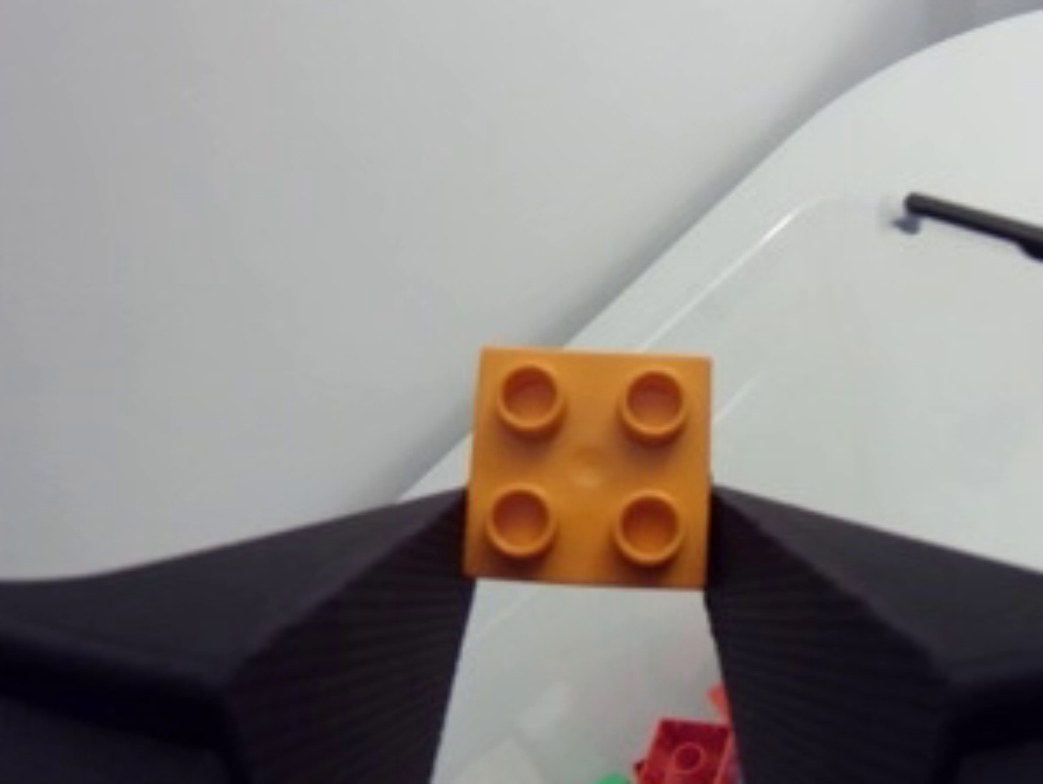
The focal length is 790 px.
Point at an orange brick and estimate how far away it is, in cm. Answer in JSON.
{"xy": [593, 421], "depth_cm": 10.0}
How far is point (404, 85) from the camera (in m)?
0.442
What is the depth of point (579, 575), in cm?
9.3
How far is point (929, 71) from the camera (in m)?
0.690
